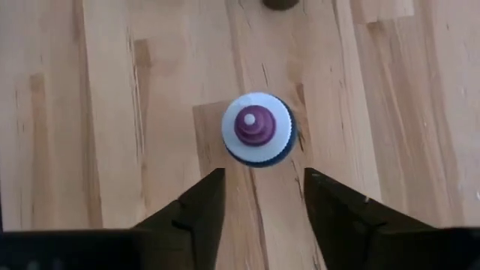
1. my fingertips and the taller violet bottle at 257,129, less than 2 cm apart? Return a boolean.
False
